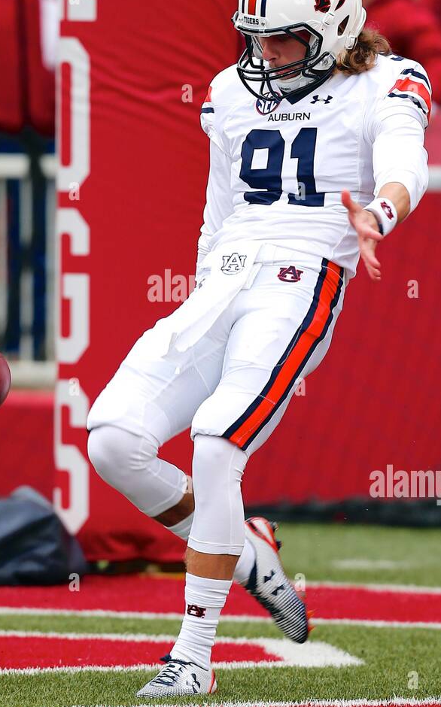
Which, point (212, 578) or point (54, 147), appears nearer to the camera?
point (212, 578)

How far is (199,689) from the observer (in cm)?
404

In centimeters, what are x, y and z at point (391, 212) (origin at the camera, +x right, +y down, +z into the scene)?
(37, -31, 385)

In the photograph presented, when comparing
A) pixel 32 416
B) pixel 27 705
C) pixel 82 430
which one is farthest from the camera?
pixel 32 416

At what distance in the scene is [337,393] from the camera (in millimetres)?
7690

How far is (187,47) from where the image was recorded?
6010 mm

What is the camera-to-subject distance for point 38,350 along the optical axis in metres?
7.83

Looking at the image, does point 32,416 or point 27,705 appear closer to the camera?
point 27,705

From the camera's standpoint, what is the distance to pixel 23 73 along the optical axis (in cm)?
785

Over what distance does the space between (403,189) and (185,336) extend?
64 cm

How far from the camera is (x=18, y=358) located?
786 cm

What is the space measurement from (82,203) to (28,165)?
5.86ft

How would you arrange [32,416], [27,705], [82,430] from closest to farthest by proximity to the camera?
[27,705], [82,430], [32,416]

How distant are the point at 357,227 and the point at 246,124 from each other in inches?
29.2

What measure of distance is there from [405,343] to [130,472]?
360 cm

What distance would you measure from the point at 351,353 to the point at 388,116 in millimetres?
3539

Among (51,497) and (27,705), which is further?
(51,497)

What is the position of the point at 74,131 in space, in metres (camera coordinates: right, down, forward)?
(-0.51, -0.77, 6.12)

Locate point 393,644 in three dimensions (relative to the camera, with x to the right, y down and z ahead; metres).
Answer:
(0.48, 0.80, 4.86)

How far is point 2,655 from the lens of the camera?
15.1ft

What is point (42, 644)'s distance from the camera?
15.7ft

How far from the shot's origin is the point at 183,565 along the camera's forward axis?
625cm

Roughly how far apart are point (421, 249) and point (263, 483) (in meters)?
1.23
